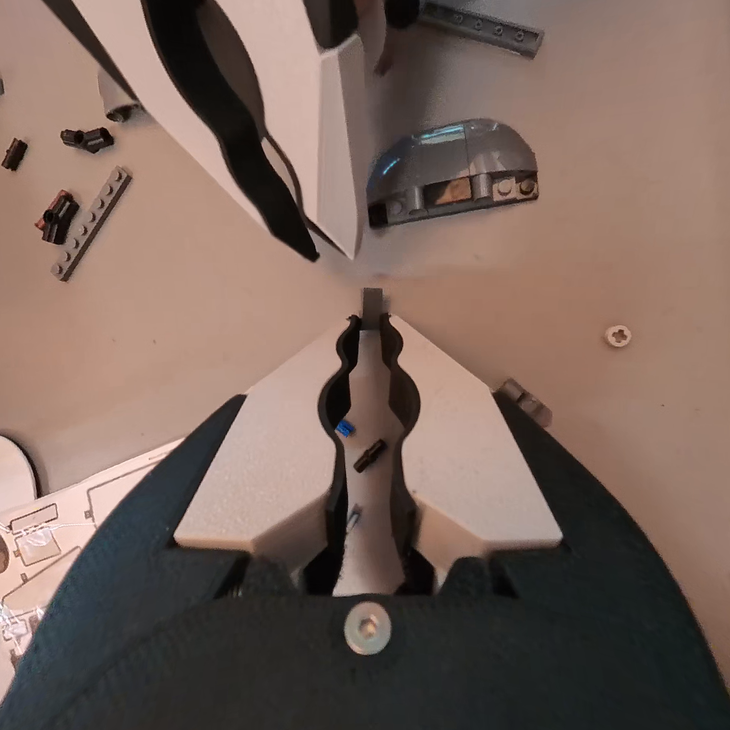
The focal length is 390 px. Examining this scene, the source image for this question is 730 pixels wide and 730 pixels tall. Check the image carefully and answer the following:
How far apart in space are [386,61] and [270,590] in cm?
18.4

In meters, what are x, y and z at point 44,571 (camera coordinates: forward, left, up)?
(0.202, 0.164, -0.106)

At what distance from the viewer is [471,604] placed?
0.052 meters

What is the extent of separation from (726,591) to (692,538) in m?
0.020

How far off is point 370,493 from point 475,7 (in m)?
0.196

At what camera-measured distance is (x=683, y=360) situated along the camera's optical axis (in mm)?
132

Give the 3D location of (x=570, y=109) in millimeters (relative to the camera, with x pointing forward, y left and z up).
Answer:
(138, -75, 93)

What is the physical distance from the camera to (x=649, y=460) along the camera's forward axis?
136 millimetres

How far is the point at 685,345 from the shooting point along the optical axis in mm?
132

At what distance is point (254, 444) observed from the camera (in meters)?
0.081

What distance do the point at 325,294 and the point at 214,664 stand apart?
0.444 feet

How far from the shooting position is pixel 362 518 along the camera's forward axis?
0.164 m

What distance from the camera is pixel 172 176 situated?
0.596 ft

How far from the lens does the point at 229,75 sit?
11.4cm

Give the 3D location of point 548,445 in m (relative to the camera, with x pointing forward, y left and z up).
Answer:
(0.080, -0.038, -0.017)

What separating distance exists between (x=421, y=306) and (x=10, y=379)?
8.74 inches

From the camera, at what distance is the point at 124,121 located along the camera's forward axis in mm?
186

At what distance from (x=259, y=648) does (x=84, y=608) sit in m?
0.028
